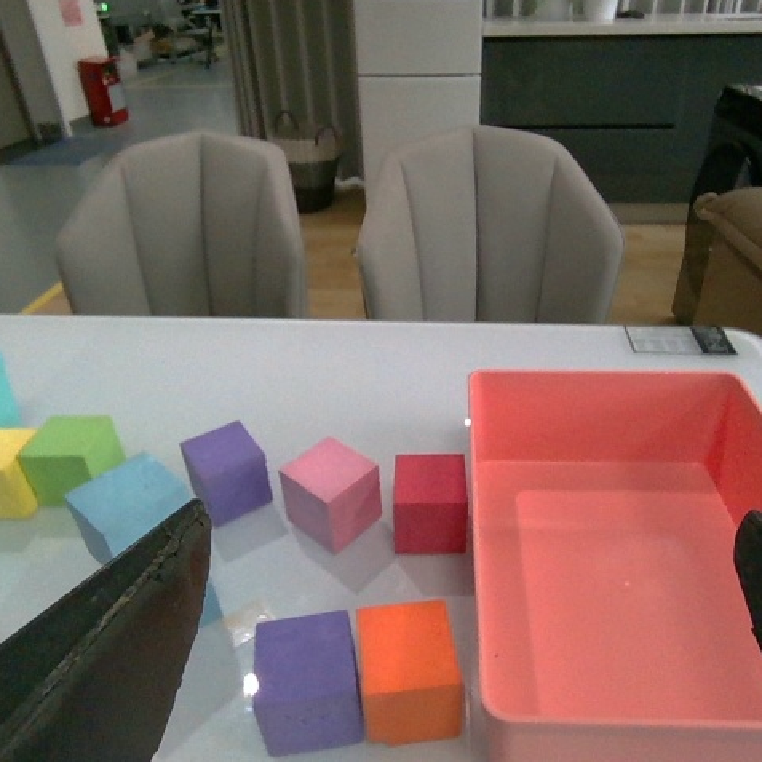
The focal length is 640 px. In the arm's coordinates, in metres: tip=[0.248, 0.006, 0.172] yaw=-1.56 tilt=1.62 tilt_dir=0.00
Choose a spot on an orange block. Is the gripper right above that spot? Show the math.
Orange block: at (411, 678)
Going straight down, the gripper lands: below the image
Error right in the image ≈ -0.020 m
Error up in the image ≈ 0.181 m
Image right, in the arm's axes = (cos(yaw), sin(yaw)) = (cos(-1.56), sin(-1.56)) = (0.011, -1.000)
Image up, in the arm's axes = (-sin(yaw), cos(yaw)) = (1.000, 0.011)
Move = error right · image right + error up · image up = -0.020 · (0.011, -1.000) + 0.181 · (1.000, 0.011) = (0.181, 0.022) m
Target = tip + move = (0.248, 0.006) + (0.181, 0.022) = (0.429, 0.028) m
Distance to move = √(0.181² + 0.022²) = 0.182 m
Lined up (within 0.02 m)? 0.182 ≥ 0.02, so no
